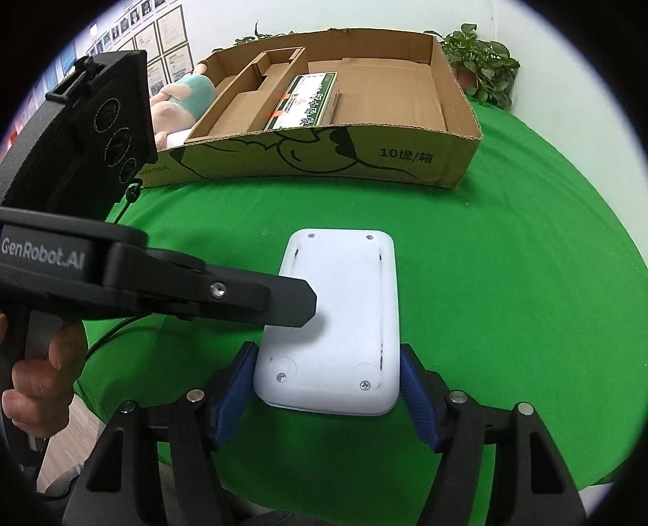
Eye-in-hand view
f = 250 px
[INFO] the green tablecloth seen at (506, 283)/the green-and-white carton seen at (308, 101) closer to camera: The green tablecloth
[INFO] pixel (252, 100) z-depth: 0.24 m
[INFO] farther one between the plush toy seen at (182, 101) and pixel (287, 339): The plush toy seen at (182, 101)
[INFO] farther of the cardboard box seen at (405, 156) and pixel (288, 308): The cardboard box seen at (405, 156)
